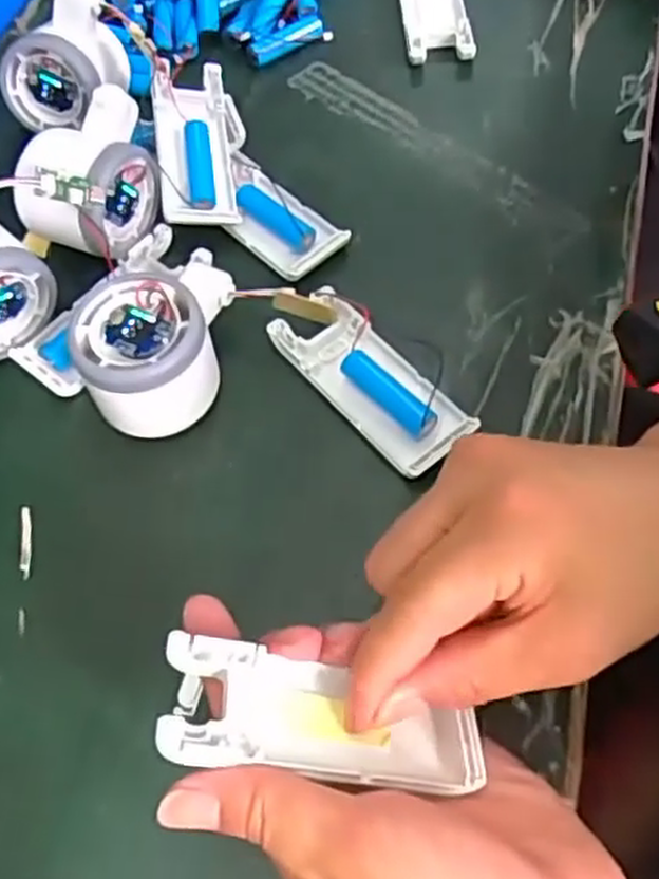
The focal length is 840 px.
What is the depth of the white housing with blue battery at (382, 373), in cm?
37.8
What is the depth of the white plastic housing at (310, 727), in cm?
26.9
